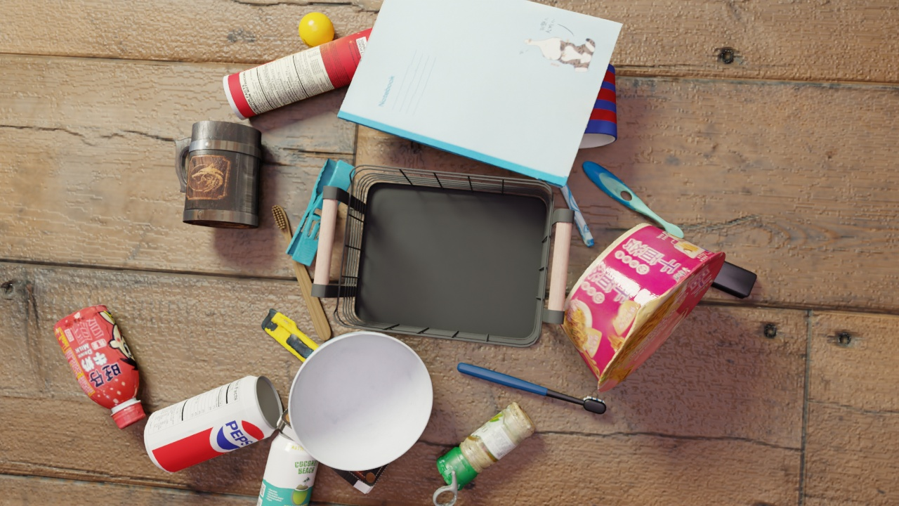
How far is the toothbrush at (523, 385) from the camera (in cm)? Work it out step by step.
Edges: (458, 363), (606, 409)
Real size parallel to the image plane ~ 17.1 cm
Apparent size = sqrt((606 - 458)**2 + (409 - 363)**2) = 155 px
Focal length ~ 640 px
Distance = focal length * real size / apparent size = 640 * 17.1 / 155 = 70.6 cm
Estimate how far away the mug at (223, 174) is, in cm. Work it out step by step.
Edges: (218, 121), (218, 227)
Real size parallel to the image plane ~ 12.0 cm
Apparent size = 227 - 121 = 106 px
Distance = focal length * real size / apparent size = 640 * 12.0 / 106 = 72.5 cm
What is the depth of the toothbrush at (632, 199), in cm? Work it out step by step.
Edges: (582, 164), (683, 237)
Real size parallel to the image plane ~ 13.8 cm
Apparent size = sqrt((683 - 582)**2 + (237 - 164)**2) = 125 px
Distance = focal length * real size / apparent size = 640 * 13.8 / 125 = 70.7 cm
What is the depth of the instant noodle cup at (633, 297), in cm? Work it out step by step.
Edges: (721, 252), (599, 390)
Real size parallel to the image plane ~ 18.3 cm
Apparent size = sqrt((721 - 599)**2 + (390 - 252)**2) = 184 px
Distance = focal length * real size / apparent size = 640 * 18.3 / 184 = 63.7 cm
